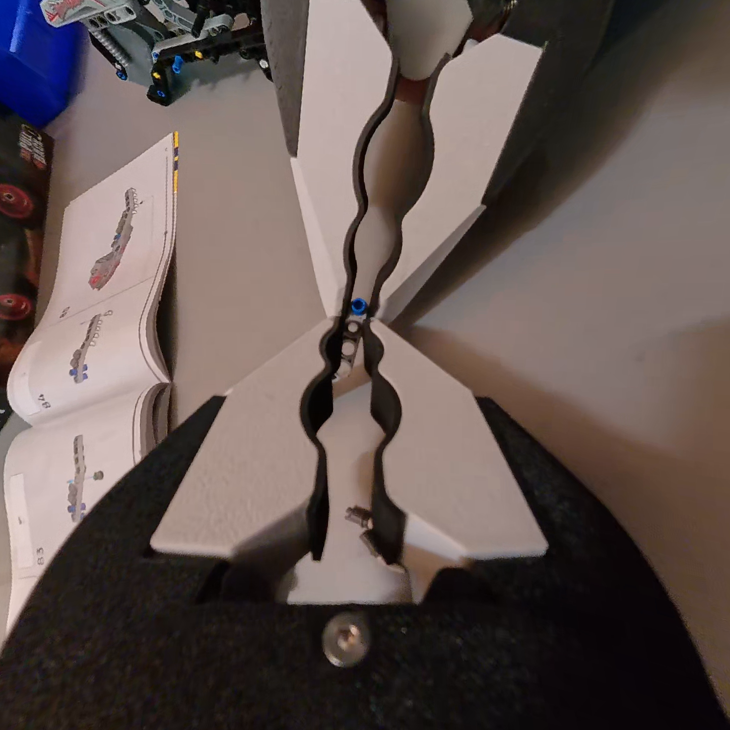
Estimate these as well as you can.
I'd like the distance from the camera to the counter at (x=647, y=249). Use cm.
About 14.0 centimetres.

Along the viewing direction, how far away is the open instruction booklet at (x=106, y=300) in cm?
Approximately 25.1 centimetres.

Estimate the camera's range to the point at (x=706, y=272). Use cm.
Maybe 13.1 centimetres.

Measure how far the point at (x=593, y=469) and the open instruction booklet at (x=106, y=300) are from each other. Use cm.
I'd say 27.8 centimetres.

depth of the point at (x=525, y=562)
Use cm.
Roughly 6.4 centimetres.

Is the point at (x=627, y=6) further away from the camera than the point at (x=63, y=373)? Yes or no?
no

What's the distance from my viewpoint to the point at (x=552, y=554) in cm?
I'd say 6.5 centimetres.

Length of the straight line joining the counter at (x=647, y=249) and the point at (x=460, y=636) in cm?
They're about 14.3 centimetres apart.

